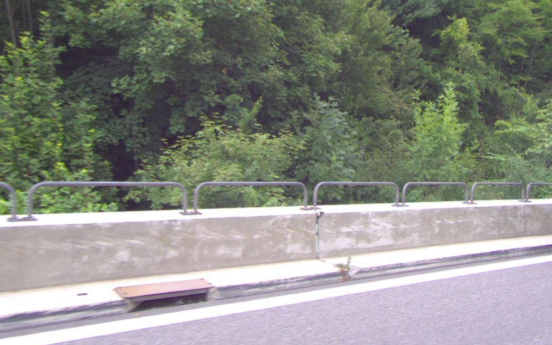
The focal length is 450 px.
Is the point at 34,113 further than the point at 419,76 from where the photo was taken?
No

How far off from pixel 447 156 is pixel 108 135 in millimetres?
9852

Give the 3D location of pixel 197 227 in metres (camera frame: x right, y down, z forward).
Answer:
(-1.02, 0.68, 5.73)

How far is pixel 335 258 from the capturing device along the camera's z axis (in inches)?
267

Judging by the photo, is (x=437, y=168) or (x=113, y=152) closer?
(x=437, y=168)

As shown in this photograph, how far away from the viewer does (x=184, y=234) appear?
5626 millimetres

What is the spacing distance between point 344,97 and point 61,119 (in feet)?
39.4

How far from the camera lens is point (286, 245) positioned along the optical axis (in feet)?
21.7

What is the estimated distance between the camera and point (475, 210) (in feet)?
30.5

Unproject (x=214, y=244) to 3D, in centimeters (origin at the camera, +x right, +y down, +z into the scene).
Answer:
(-82, 90, 588)

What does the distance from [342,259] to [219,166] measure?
370 cm

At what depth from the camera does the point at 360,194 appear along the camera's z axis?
15.3m

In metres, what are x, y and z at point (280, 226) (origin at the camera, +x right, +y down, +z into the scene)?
(0.05, 0.74, 6.47)

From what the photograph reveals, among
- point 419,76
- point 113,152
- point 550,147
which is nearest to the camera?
point 550,147

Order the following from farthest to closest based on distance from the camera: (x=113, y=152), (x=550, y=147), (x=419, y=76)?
(x=419, y=76)
(x=113, y=152)
(x=550, y=147)

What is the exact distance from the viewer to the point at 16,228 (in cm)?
450

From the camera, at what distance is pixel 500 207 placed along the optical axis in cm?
974

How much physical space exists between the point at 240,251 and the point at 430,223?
13.2ft

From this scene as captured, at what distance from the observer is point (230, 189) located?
930 cm

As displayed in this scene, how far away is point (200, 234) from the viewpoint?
573 centimetres

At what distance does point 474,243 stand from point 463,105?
18.9 meters

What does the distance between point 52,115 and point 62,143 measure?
2.49ft

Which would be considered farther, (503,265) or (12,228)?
(503,265)
